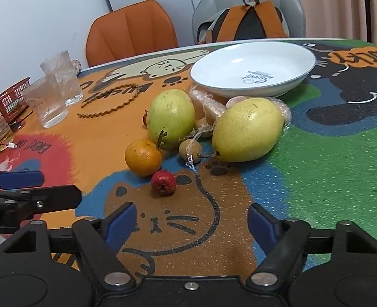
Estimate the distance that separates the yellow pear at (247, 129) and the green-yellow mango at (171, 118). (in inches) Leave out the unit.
3.6
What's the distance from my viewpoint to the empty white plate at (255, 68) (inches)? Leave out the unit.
16.7
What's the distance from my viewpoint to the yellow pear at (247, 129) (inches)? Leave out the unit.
8.9
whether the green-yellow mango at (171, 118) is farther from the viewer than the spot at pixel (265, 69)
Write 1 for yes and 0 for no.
0
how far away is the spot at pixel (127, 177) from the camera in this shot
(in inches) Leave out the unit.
11.6
